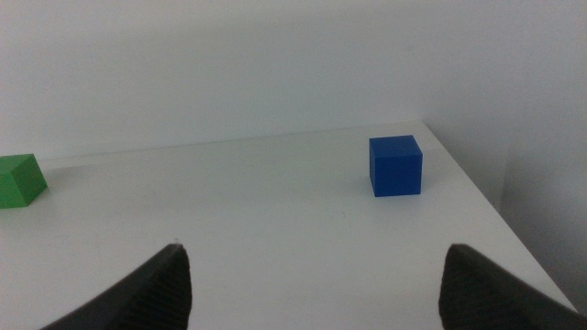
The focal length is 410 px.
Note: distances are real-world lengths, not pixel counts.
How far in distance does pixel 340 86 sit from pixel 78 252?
1.327ft

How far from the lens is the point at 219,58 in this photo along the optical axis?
1.930 feet

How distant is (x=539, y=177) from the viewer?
0.587 metres

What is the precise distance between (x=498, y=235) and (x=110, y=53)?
20.92 inches

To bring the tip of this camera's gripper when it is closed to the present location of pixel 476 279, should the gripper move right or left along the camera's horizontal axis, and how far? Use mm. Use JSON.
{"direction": "right", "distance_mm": 37}

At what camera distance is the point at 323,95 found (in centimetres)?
62.0

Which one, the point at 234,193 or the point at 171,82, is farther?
the point at 171,82

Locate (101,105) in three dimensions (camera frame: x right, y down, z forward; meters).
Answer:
(-0.275, -0.090, 0.615)

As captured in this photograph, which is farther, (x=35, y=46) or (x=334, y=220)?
(x=35, y=46)

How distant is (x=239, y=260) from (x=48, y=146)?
426mm

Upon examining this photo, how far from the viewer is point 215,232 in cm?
43.8

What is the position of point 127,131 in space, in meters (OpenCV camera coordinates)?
(-0.245, -0.054, 0.636)

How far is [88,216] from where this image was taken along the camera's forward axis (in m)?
0.493

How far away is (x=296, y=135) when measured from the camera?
64.3 centimetres

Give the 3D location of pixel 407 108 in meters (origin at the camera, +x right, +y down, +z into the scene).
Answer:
(0.184, -0.089, 0.634)

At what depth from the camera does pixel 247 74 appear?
600 mm

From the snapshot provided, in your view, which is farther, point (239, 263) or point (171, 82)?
point (171, 82)

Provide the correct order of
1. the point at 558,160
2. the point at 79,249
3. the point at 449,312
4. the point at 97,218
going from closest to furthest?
the point at 449,312 → the point at 79,249 → the point at 97,218 → the point at 558,160

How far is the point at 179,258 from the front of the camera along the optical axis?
0.350ft

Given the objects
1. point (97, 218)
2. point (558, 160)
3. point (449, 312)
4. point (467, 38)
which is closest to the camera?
point (449, 312)

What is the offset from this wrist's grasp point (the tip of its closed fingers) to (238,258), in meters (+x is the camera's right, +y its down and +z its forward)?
(-0.054, 0.055, 0.278)

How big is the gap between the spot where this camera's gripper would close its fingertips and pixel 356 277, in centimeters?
25.4

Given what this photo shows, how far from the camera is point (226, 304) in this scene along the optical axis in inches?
13.61

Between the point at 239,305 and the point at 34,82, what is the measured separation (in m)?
0.471

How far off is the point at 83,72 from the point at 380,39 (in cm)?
42.3

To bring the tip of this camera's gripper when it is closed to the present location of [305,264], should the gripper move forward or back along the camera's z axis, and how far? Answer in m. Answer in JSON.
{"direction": "forward", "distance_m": 0.261}

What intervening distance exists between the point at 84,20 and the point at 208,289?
0.413 meters
